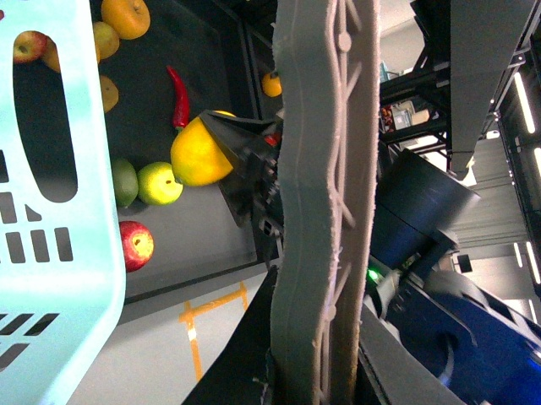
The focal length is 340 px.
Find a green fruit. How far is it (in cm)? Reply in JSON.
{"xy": [124, 176], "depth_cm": 54.1}
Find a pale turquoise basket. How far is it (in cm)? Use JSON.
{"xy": [61, 303], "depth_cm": 21.7}
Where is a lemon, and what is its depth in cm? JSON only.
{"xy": [199, 164], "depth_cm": 25.4}
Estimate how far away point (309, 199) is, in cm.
6.3
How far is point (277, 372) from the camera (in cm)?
6.5
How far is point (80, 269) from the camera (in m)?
0.225
